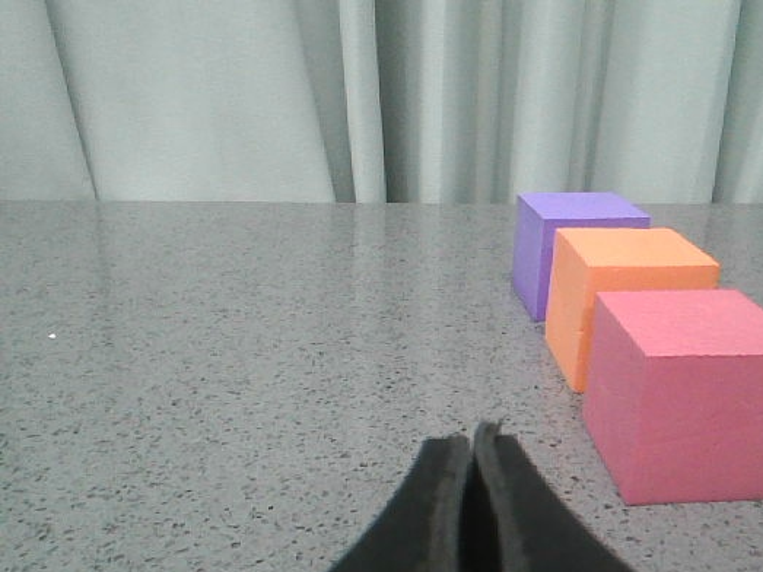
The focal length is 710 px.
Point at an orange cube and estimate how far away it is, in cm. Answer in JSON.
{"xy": [594, 259], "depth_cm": 30.9}
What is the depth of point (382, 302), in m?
0.42
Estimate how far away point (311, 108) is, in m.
0.60
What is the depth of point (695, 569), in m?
0.22
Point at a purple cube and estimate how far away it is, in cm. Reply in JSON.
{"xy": [546, 212], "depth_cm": 38.8}
